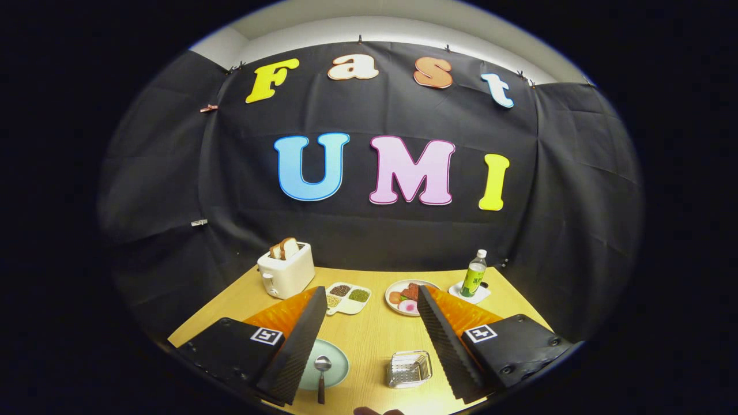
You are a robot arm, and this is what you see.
Input: Compare the wooden bench at x=375, y=334 with point x=378, y=139: which one is closer to the camera?
Output: the wooden bench at x=375, y=334
Input: Compare point x=253, y=120 with the small white mat at x=479, y=294: which one is closer to the camera?
Output: the small white mat at x=479, y=294
Input: What depth does the camera see point x=390, y=203 at (m)?
Output: 0.781m
